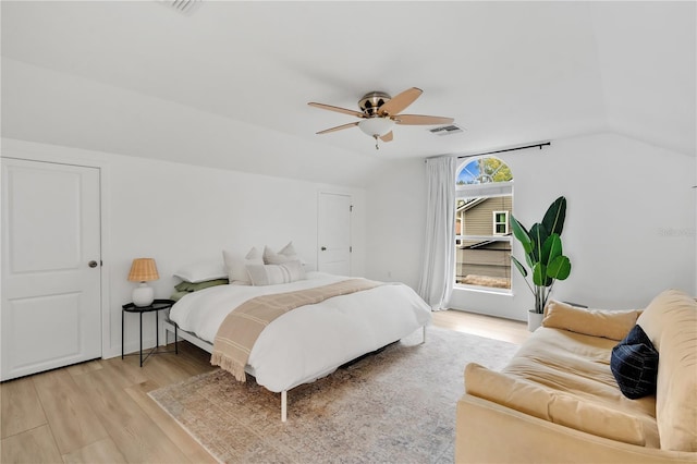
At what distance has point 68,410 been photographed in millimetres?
2520

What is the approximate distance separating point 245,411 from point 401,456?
46.5 inches

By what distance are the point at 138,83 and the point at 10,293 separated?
7.18 feet

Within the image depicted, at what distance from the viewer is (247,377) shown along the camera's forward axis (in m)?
3.06

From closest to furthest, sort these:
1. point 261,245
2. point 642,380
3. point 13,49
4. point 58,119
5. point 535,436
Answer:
1. point 535,436
2. point 642,380
3. point 13,49
4. point 58,119
5. point 261,245

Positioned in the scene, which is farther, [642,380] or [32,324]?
[32,324]

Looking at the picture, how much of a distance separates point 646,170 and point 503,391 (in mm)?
4027

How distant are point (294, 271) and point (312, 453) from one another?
227 centimetres

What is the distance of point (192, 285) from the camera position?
377 centimetres

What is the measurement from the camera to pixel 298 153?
187 inches

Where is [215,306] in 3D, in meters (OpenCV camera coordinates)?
(-1.22, 0.68, 3.09)

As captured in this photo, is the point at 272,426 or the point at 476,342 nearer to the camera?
the point at 272,426

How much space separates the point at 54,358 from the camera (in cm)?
321

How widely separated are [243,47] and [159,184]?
237cm

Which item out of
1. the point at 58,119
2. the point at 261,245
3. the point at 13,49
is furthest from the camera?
the point at 261,245

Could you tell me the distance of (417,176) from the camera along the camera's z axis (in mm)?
5902

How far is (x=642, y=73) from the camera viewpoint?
216 centimetres

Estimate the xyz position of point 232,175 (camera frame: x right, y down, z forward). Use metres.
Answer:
(-1.57, -0.76, 4.56)

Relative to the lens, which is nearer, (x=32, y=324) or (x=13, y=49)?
(x=13, y=49)

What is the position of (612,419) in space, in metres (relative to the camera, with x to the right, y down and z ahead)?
(0.90, 0.64, 1.15)

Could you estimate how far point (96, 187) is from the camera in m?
3.44

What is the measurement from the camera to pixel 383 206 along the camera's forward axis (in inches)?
253

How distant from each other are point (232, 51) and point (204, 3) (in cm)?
48
